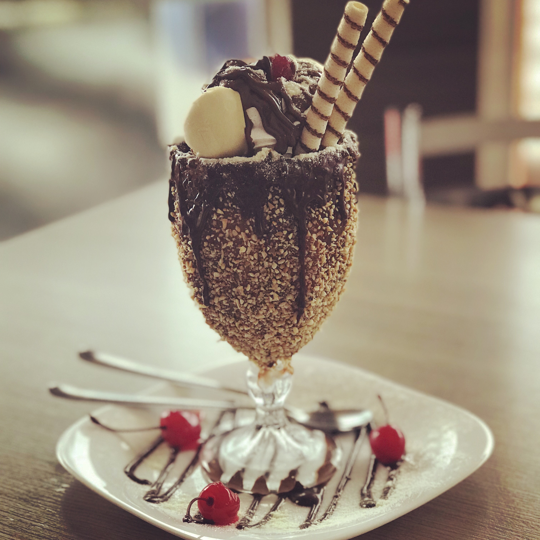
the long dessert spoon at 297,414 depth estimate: 0.538 m.
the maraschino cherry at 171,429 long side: 0.059 m.
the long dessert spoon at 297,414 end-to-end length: 0.180 m.
